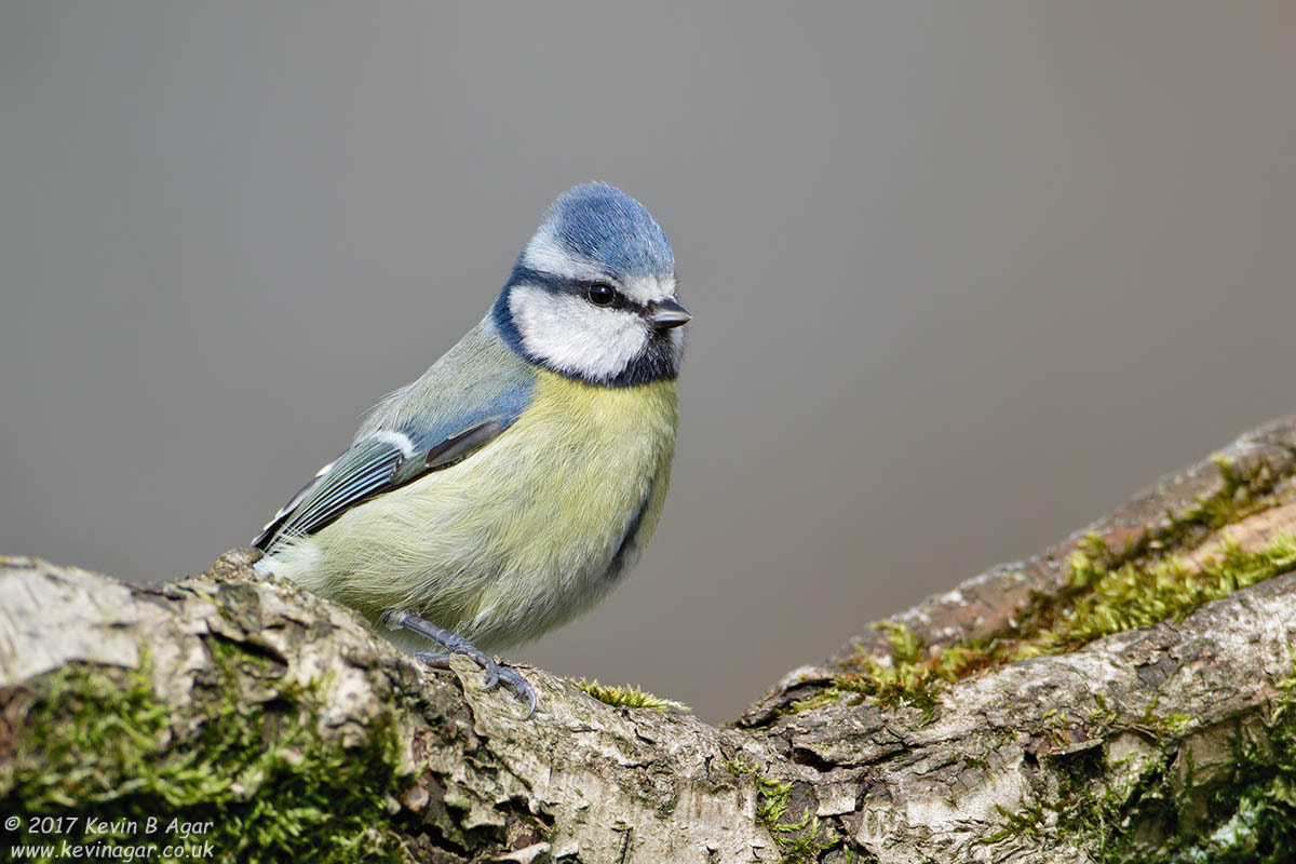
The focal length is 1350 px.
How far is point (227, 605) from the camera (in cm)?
13.3
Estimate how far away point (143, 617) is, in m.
0.128
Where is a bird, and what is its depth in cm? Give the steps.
Pixel: (510, 450)
Endpoints: (381, 630), (665, 238)
Size in the image = √((665 − 381)² + (630 − 238)²) = 484 px
Physical size ≈ 7.1 cm
Distance = focal length × physical size ÷ size in the image = 1350 × 7.1 ÷ 484 = 19.8 cm
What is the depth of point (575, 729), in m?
0.153
